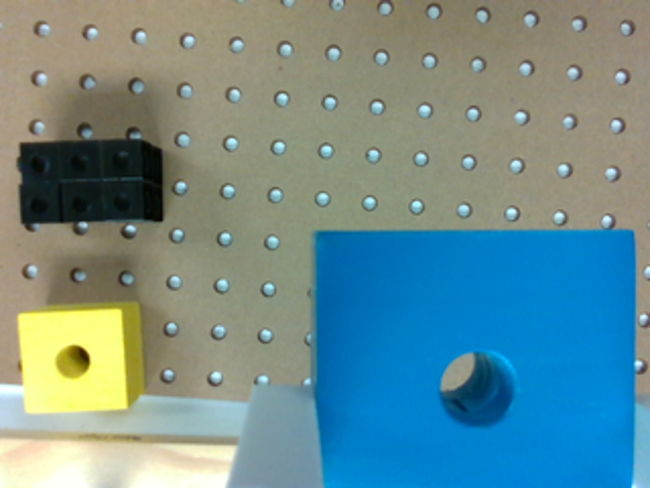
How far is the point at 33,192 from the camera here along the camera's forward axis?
11.59 inches

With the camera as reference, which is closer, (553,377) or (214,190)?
(553,377)

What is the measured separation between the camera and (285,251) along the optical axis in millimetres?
334

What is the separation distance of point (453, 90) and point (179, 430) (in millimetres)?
233

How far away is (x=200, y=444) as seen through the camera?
33.4 centimetres

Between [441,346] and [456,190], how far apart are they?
0.715 ft

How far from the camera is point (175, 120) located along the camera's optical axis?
0.330 m

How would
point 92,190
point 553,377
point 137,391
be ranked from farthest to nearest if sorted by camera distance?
point 137,391 → point 92,190 → point 553,377

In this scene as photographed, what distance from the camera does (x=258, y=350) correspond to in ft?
1.106

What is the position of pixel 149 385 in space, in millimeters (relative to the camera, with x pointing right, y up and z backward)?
(-96, -77, -339)

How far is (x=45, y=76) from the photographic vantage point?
0.329 metres

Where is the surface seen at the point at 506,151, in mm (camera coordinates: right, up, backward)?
(95, 48, -331)

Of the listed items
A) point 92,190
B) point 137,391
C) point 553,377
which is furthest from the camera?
point 137,391

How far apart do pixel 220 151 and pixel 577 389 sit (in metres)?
0.243

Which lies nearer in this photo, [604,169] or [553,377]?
[553,377]

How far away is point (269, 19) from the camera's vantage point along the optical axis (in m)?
0.327

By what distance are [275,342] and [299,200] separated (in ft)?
0.256

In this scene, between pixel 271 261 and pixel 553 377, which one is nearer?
pixel 553 377

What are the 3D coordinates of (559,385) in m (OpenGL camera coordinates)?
(0.047, -0.029, -0.126)

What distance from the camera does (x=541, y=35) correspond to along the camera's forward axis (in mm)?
328

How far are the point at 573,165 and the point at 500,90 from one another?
5.6cm

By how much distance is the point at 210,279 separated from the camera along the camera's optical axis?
33.5 centimetres

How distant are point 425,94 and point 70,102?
187mm
